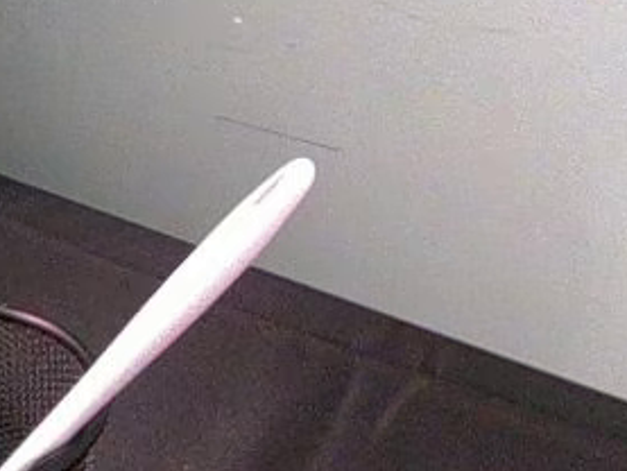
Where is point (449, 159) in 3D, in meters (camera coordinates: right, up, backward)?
(0.113, 0.063, -0.756)

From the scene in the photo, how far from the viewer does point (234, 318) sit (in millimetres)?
450

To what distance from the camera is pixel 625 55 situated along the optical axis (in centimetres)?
66.7

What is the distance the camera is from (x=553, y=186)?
72.7 centimetres

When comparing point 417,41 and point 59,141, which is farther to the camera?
point 59,141

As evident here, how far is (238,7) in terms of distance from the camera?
0.781 m

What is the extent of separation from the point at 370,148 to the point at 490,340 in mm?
205

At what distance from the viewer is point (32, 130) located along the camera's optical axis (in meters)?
0.931

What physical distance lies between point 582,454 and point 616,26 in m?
0.380

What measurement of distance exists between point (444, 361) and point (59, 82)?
1.941ft

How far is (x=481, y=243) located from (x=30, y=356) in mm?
558

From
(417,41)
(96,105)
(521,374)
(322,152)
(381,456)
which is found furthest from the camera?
(96,105)

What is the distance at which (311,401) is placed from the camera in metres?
0.404

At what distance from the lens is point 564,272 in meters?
0.753

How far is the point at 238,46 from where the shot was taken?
2.606 ft

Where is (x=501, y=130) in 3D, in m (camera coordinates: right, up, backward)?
(0.151, 0.084, -0.727)

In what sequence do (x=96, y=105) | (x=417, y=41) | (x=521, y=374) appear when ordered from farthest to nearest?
(x=96, y=105)
(x=417, y=41)
(x=521, y=374)

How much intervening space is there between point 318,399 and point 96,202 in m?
0.584

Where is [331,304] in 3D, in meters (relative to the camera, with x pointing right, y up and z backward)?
(0.009, -0.037, -0.467)

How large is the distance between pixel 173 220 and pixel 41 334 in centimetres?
64.3

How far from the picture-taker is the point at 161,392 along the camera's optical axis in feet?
1.304

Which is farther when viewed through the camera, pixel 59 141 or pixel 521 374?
pixel 59 141
